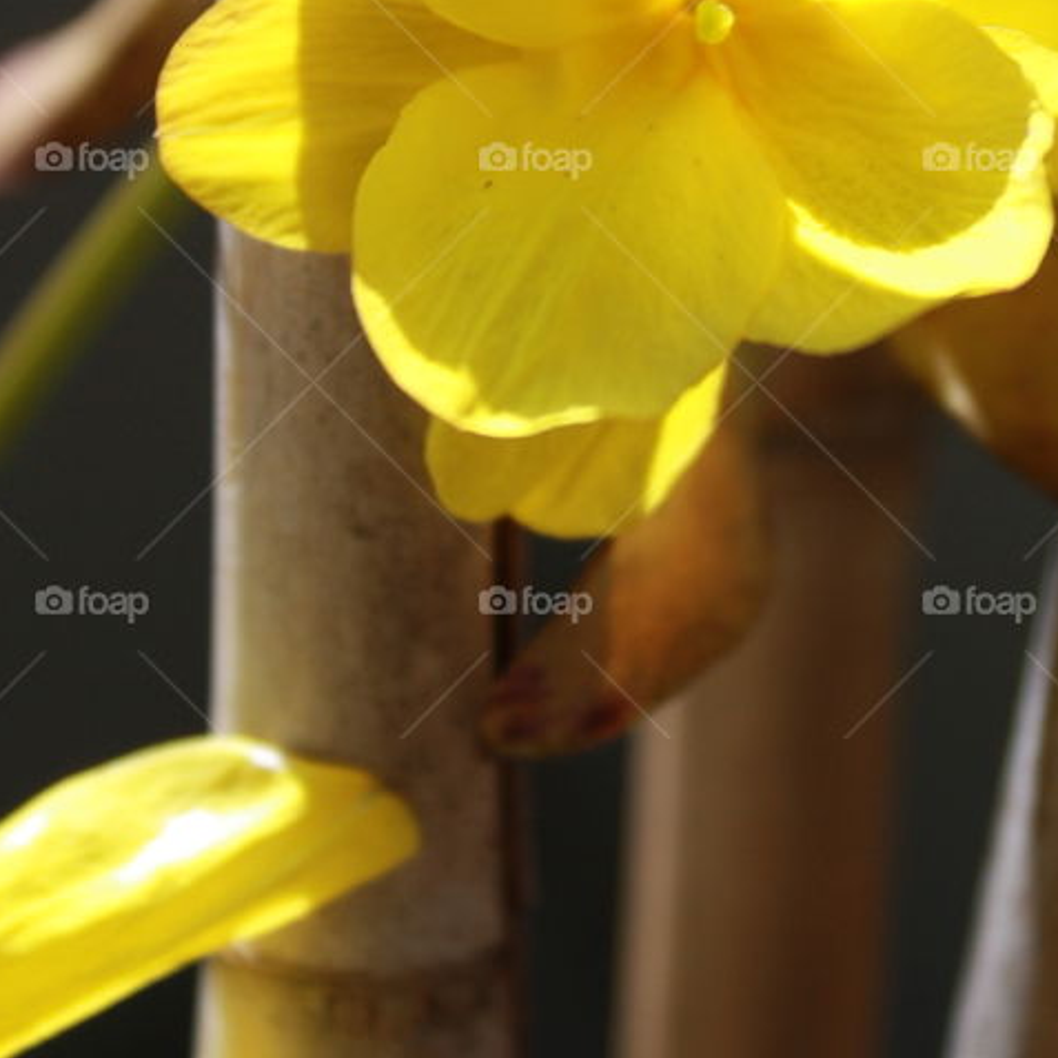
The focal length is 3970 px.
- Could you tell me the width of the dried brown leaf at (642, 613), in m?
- 0.007 meters
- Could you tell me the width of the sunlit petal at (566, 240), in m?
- 0.016 meters
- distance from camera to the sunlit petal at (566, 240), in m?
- 0.150 meters
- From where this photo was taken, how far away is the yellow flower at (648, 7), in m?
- 0.155 meters
